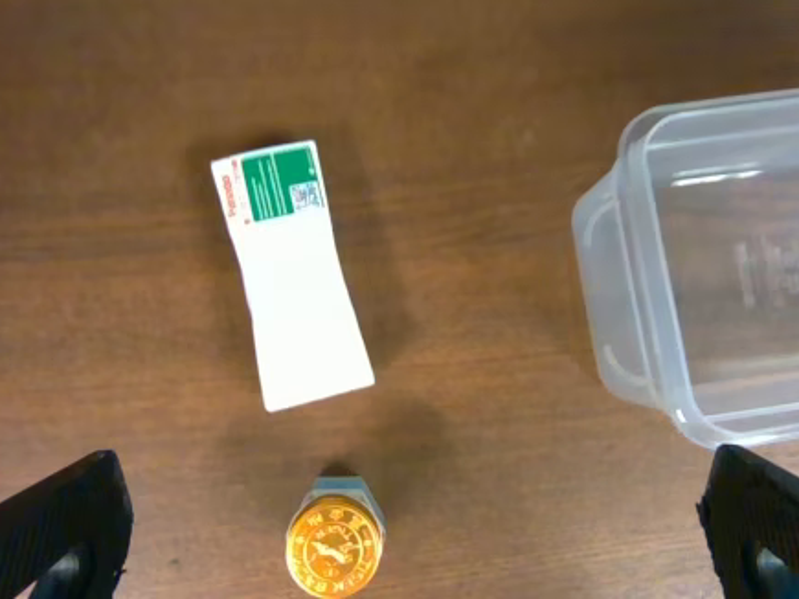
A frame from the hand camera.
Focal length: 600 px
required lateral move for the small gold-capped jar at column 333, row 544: left
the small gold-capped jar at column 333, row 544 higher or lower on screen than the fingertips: lower
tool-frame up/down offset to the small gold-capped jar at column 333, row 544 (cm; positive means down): 13.2
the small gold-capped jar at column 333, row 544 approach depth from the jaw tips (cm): 9.5
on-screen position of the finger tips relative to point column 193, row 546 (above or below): above
